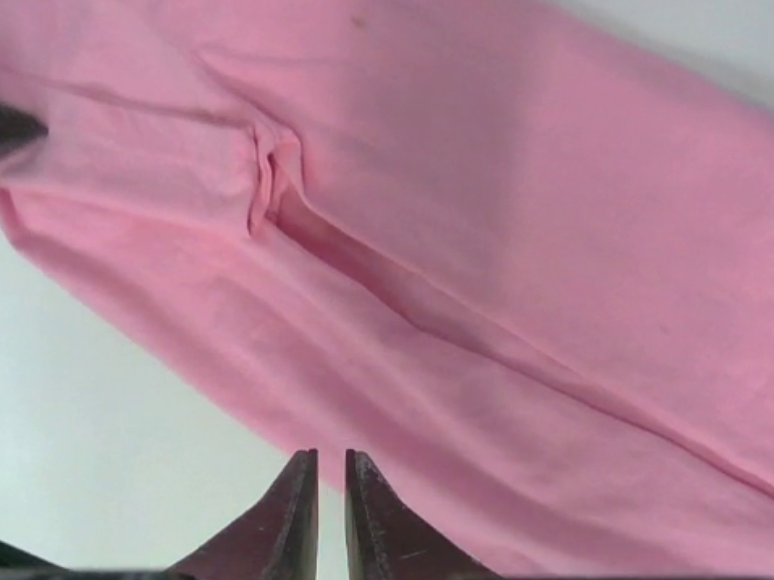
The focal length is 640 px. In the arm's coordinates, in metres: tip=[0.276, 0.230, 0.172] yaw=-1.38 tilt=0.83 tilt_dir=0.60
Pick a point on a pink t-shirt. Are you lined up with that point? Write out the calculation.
Pink t-shirt: pixel (462, 241)
Going straight down, the gripper lands at: (475, 377)
Offset right in the image ≈ -0.006 m
Offset up in the image ≈ 0.058 m
Image right, in the arm's axes = (cos(yaw), sin(yaw)) = (cos(-1.38), sin(-1.38)) = (0.190, -0.982)
Image up, in the arm's axes = (-sin(yaw), cos(yaw)) = (0.982, 0.190)
Move = offset right × image right + offset up × image up = -0.006 × (0.190, -0.982) + 0.058 × (0.982, 0.190) = (0.056, 0.017) m
Goal = tip + move = (0.276, 0.230) + (0.056, 0.017) = (0.332, 0.247) m
Distance to move = √(0.056² + 0.017²) = 0.059 m
Lined up (within 0.02 m)? 0.059 ≥ 0.02, so no
